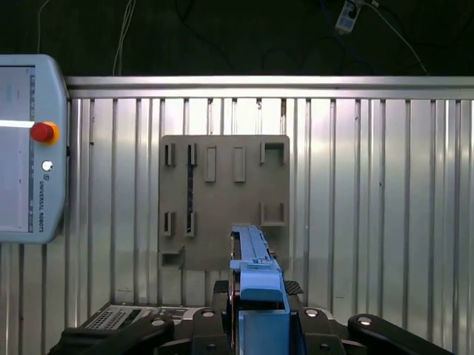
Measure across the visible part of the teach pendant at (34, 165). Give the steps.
True span ≈ 29.3 cm
Endpoints: (34, 55), (34, 242)
Apparent span = 242 - 55 = 187 px
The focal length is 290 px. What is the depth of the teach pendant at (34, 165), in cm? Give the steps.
Depth = focal length * true span / apparent span = 290 * 29.3 / 187 = 45.4 cm
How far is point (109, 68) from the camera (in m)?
1.354
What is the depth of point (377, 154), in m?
0.472
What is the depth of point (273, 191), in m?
0.468
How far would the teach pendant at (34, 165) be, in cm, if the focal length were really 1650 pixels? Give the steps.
Depth = focal length * true span / apparent span = 1650 * 29.3 / 187 = 258.5 cm
